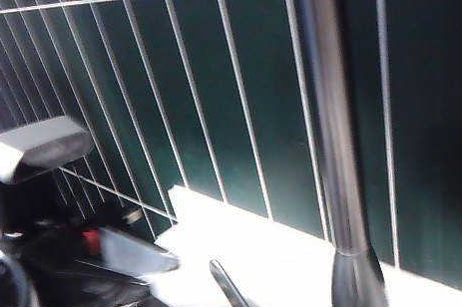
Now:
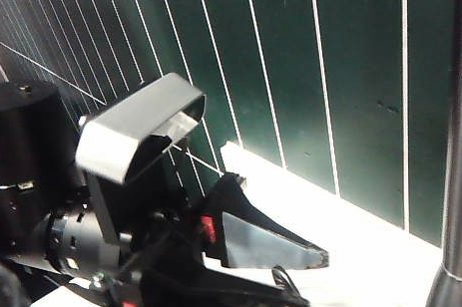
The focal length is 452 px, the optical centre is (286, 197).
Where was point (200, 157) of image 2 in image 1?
[151, 205]
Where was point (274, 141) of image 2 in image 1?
[215, 179]
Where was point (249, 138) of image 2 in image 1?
[194, 180]
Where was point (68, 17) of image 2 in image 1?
[23, 87]
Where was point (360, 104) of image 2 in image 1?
[278, 139]
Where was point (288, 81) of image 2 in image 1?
[221, 126]
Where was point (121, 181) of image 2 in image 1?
moved
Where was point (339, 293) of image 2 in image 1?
[277, 305]
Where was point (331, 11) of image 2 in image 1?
[247, 68]
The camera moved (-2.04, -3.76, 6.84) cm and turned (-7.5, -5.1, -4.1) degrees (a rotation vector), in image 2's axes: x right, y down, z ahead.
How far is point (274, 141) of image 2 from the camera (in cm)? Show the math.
Same point in image 1: (215, 179)
Lens distortion: small
Without the rotation = (215, 179) rotated by (7.5, 5.1, 4.1) degrees = (259, 116)
Shift in y = 116 - 141 = -25 px
Pixels from centre = 116 - 197 = -81 px
Depth = (focal length * move down - pixels from centre * move ahead) / shift = (452 * (-3.76) - (-81) * 6.84) / (-25) = (-1699.52 - (-554.04)) / (-25) = -1145.48 / (-25) = 45.8 cm
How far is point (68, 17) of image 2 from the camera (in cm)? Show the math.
Same point in image 1: (23, 87)
Lens distortion: small
Without the rotation = (23, 87) rotated by (7.5, 5.1, 4.1) degrees = (75, 11)
Shift in x = 75 - 68 = 7 px, too small to triangulate
Depth by eye: about 74.0 cm
